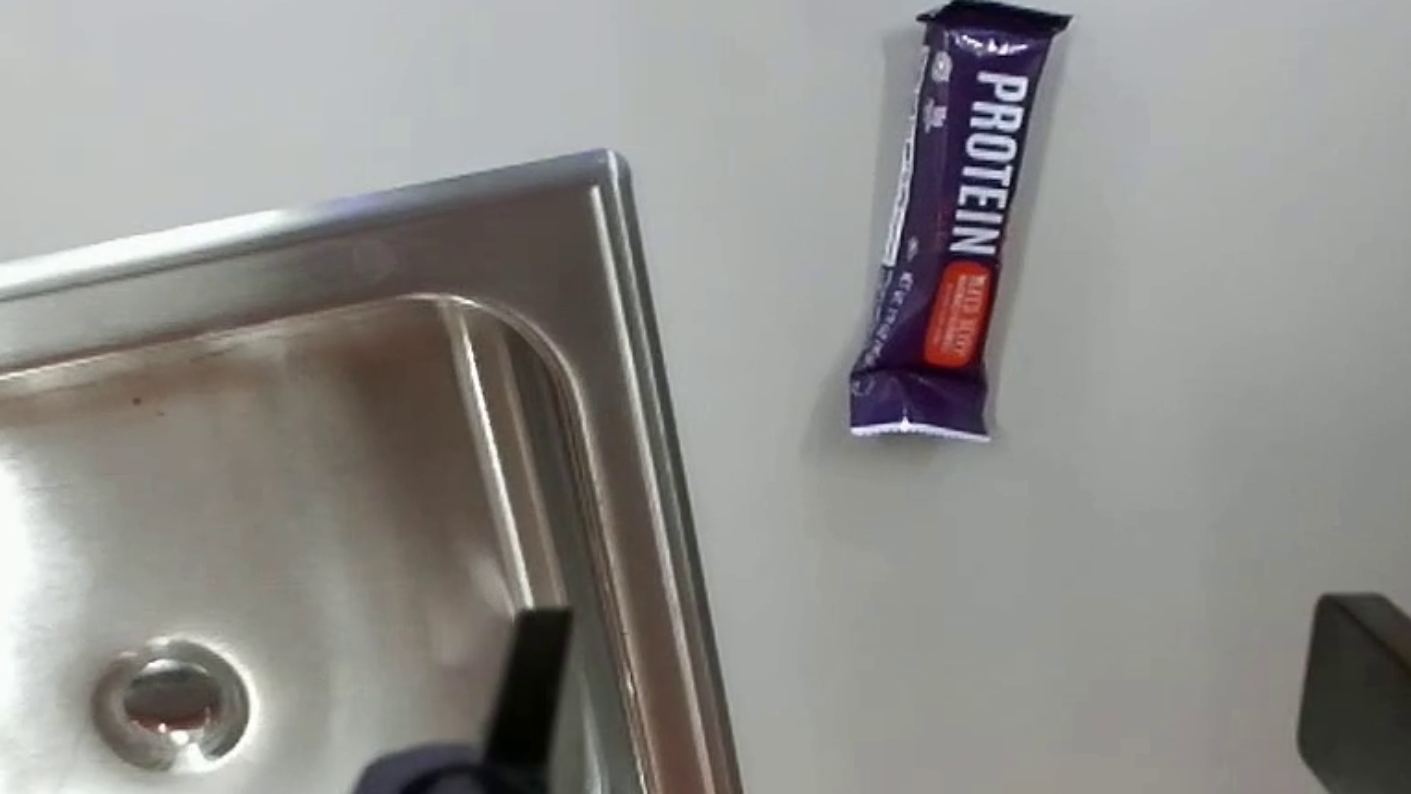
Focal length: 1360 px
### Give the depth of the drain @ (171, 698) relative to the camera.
57.2 cm

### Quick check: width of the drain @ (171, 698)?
6.2 cm

